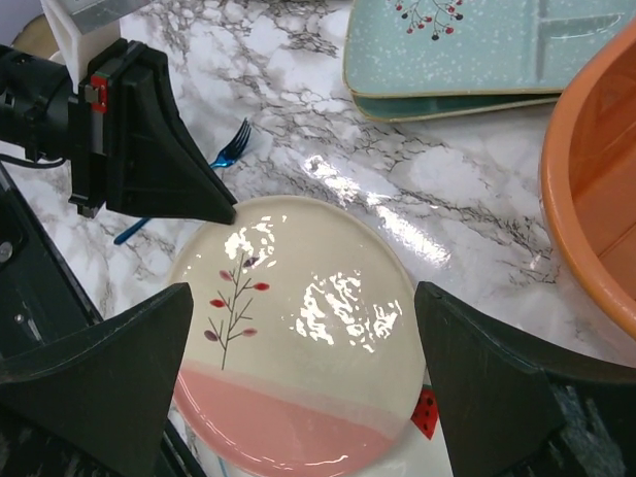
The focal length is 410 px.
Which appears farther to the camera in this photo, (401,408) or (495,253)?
(495,253)

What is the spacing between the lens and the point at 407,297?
0.898 feet

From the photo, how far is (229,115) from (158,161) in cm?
20.2

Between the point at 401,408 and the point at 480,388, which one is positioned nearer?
the point at 480,388

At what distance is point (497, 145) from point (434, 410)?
8.23 inches

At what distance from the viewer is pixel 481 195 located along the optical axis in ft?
1.05

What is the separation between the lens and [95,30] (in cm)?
20.6

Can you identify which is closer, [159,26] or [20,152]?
[159,26]

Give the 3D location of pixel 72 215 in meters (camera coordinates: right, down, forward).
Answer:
(-0.313, -0.029, 0.512)

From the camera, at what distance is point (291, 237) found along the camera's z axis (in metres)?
0.31

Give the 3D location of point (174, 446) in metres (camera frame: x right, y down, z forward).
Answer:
(-0.135, 0.196, 0.377)

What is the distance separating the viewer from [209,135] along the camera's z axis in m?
0.45

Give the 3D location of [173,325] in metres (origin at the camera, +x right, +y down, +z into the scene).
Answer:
(-0.047, 0.028, 0.130)

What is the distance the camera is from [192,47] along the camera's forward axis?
49.6 centimetres

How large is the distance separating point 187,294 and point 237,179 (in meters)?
0.29

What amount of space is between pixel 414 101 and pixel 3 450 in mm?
327

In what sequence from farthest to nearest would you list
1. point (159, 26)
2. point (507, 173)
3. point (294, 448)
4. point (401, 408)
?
point (159, 26), point (507, 173), point (294, 448), point (401, 408)

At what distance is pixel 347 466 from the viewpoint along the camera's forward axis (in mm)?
274

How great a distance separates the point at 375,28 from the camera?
35.6cm

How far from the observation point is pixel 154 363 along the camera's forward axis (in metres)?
0.11

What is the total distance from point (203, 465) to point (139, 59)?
1.094ft

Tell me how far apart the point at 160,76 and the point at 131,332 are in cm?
20.1

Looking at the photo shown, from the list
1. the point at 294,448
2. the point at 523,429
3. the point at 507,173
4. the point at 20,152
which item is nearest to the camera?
the point at 523,429
